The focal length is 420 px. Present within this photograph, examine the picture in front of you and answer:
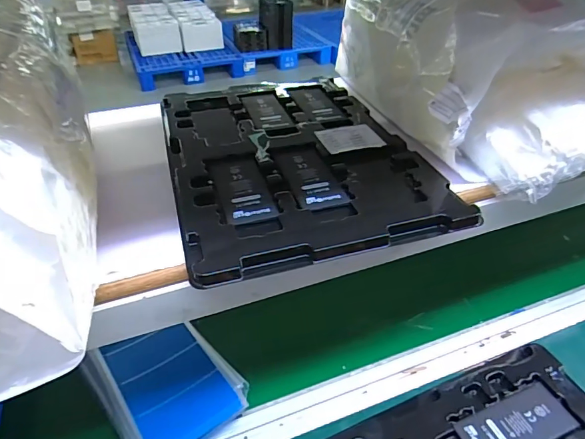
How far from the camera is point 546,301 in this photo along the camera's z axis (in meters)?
0.566

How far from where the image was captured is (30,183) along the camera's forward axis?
21.1 cm

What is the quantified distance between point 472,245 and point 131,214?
1.793ft

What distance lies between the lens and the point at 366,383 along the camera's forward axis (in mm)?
485

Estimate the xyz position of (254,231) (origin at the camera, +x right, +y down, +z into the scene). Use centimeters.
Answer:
(-2.9, 0.9, 31.9)

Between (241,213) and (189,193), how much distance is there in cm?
5.2

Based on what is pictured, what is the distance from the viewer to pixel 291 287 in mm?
349

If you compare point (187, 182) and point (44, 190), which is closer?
point (44, 190)

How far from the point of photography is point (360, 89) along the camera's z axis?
1.704 ft

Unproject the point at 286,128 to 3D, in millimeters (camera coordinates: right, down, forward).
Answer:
(-7, -98, 450)

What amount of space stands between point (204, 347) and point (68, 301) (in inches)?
10.07

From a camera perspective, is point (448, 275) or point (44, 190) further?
point (448, 275)

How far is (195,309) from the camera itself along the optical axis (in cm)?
32.5

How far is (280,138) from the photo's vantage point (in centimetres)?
43.0

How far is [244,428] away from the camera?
1.451 ft

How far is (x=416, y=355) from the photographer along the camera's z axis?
505mm

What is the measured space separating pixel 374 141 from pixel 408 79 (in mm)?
67

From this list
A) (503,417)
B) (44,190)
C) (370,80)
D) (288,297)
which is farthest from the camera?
(288,297)

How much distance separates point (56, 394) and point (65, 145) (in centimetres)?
42.3

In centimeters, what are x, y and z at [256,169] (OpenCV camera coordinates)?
(-3.3, -4.7, 38.9)

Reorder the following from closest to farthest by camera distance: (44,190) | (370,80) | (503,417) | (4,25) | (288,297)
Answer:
(44,190) → (4,25) → (503,417) → (370,80) → (288,297)

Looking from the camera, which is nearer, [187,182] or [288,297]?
[187,182]

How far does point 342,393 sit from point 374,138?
285mm
